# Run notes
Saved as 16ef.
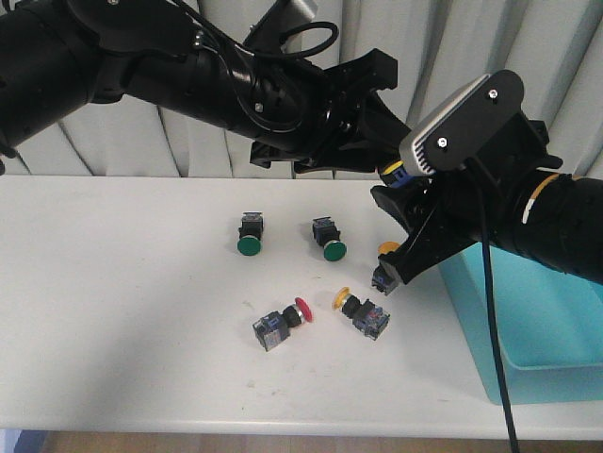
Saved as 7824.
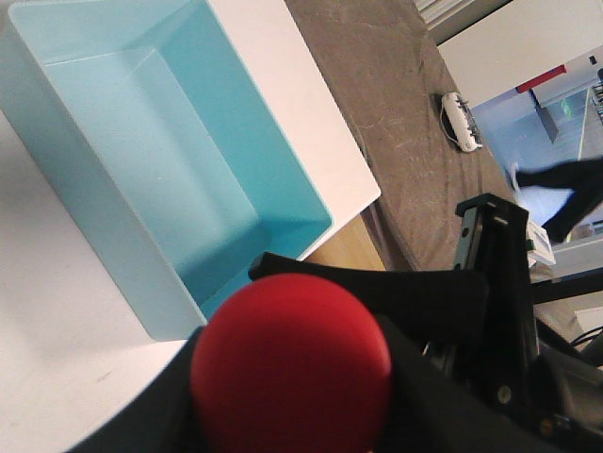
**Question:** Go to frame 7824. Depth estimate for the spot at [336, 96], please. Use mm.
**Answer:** 963

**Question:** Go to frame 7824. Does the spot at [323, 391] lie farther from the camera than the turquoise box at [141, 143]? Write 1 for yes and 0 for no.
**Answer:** 0

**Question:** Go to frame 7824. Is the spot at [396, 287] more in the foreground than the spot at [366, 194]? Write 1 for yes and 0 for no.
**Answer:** 1

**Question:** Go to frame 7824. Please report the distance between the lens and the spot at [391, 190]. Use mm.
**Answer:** 1022

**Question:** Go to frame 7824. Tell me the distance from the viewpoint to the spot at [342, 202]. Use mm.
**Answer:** 828

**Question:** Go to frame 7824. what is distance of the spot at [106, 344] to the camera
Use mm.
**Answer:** 433

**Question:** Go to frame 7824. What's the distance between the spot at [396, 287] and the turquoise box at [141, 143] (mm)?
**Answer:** 417

